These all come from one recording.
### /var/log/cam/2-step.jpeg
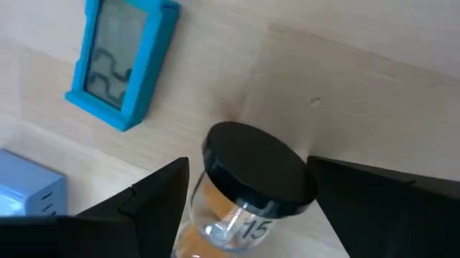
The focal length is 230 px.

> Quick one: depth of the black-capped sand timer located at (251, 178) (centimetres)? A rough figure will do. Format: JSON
{"value_cm": 8}
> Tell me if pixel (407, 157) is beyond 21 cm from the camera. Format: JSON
{"value": false}
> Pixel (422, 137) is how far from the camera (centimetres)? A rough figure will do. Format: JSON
{"value_cm": 9}
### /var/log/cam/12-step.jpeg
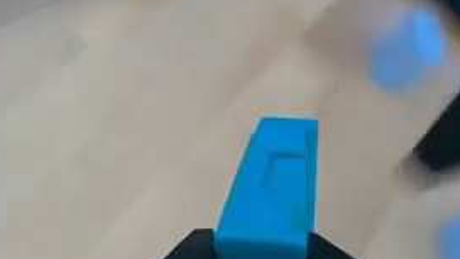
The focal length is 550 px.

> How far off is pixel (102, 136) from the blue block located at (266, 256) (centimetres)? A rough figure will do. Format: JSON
{"value_cm": 27}
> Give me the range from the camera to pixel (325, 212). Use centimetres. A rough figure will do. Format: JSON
{"value_cm": 39}
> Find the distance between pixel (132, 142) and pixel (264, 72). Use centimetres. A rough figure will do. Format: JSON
{"value_cm": 13}
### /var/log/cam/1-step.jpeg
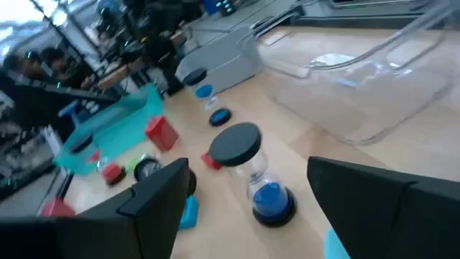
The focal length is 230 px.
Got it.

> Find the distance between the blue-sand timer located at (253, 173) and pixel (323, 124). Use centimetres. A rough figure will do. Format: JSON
{"value_cm": 15}
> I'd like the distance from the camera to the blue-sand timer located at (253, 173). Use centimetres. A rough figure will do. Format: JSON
{"value_cm": 21}
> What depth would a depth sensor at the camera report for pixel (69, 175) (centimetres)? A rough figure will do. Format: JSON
{"value_cm": 60}
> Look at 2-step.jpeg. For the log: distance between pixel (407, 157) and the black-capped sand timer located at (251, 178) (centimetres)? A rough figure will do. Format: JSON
{"value_cm": 7}
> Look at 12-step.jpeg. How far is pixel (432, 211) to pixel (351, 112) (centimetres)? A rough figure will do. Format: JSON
{"value_cm": 10}
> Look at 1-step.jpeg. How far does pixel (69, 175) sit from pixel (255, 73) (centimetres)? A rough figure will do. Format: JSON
{"value_cm": 54}
